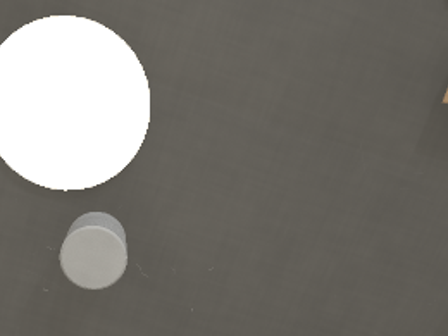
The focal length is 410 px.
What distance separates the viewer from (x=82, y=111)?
0.732 ft

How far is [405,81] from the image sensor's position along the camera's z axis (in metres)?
0.274

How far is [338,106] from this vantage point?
26.6 centimetres

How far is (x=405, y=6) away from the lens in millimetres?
269

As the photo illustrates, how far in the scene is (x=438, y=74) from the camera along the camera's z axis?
279 mm

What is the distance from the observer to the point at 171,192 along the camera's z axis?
0.807ft

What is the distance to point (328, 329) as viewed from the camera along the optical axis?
0.930 feet

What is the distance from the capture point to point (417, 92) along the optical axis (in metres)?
0.277
